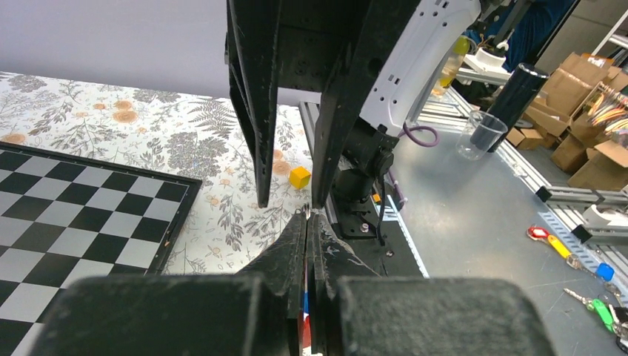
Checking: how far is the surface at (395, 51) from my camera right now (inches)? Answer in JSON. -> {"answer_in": 16.3}
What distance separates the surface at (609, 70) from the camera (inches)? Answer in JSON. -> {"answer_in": 105.8}
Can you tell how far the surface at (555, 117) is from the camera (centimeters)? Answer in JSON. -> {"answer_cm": 289.4}
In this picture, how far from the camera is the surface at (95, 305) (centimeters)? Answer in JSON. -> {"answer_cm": 3.1}
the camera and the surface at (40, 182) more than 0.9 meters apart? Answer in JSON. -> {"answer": false}
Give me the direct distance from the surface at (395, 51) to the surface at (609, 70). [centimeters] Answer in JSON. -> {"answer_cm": 339.3}
